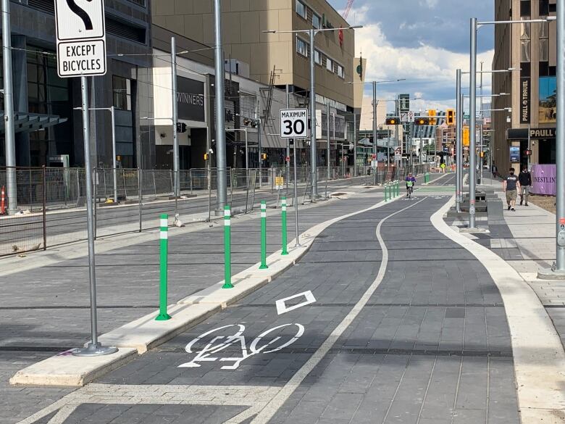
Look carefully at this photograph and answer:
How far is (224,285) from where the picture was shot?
37.2 ft

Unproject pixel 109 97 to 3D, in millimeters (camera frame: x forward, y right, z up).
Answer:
(51031, -12241, 8075)

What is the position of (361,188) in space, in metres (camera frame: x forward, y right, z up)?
(67.25, 7.31, 2.22)

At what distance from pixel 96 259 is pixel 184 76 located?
147ft

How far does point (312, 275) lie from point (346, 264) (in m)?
1.45

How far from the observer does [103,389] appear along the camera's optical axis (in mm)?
6312

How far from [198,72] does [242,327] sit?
5667cm

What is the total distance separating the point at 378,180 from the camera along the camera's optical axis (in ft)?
257

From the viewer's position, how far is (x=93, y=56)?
6.86 metres

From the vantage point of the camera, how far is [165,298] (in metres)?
8.80

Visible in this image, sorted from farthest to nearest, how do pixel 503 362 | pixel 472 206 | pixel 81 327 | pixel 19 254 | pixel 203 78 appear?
pixel 203 78, pixel 472 206, pixel 19 254, pixel 81 327, pixel 503 362

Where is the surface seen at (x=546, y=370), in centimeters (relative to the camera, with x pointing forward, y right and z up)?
(654, 239, -143)

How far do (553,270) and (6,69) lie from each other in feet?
85.9

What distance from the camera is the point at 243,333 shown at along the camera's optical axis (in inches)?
332

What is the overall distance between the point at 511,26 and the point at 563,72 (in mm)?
65771

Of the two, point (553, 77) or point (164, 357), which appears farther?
point (553, 77)

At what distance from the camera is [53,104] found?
49656 millimetres

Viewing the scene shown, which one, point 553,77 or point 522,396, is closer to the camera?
point 522,396

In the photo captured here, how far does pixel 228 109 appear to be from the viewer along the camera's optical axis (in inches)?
2672

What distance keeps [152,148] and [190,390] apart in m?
51.4

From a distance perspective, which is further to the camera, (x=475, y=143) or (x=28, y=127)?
(x=28, y=127)

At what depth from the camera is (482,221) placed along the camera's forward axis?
25344 millimetres

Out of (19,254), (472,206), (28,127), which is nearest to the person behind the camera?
(19,254)
